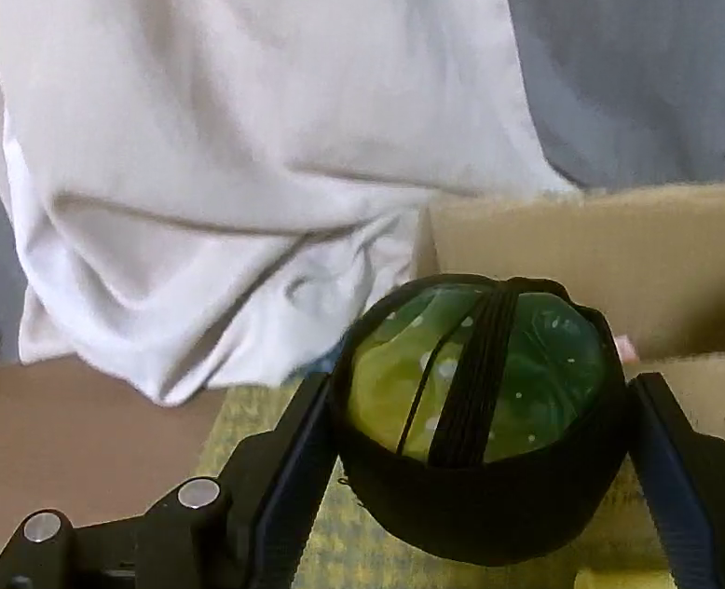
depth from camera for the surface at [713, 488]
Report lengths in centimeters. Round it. 7 cm.
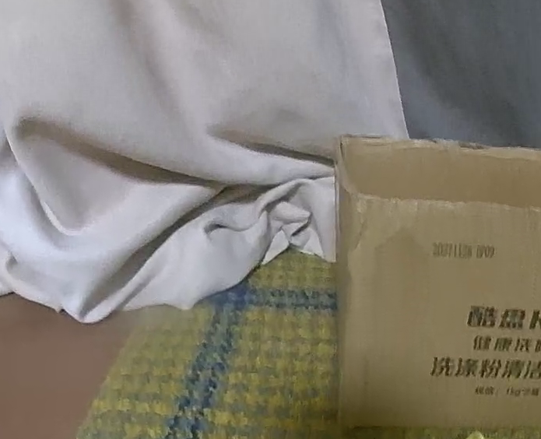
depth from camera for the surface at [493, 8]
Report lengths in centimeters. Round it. 37 cm.
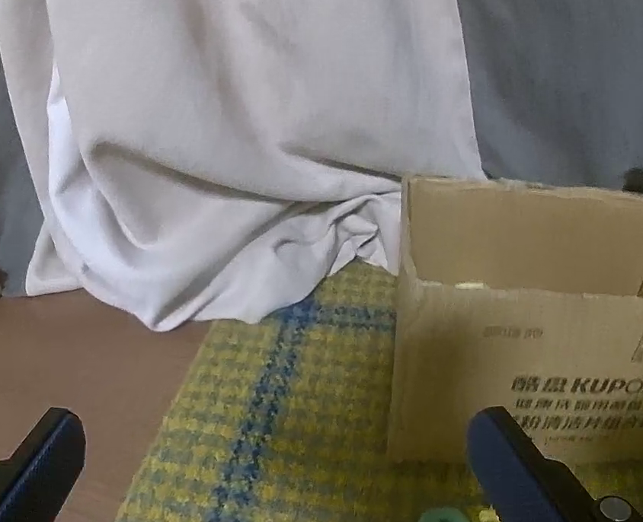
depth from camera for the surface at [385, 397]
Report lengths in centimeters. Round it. 36 cm.
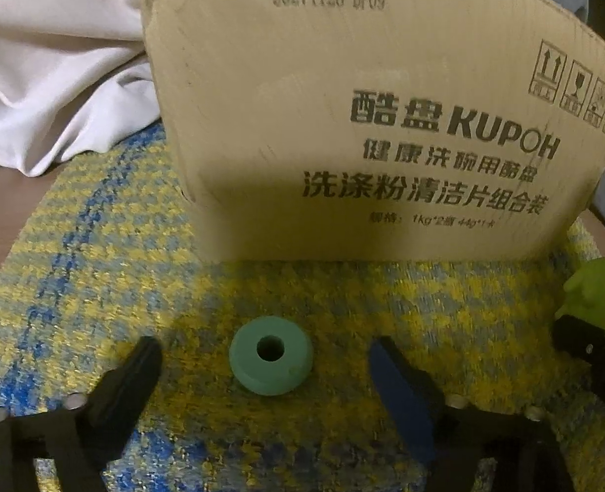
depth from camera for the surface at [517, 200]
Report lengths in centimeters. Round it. 13 cm.
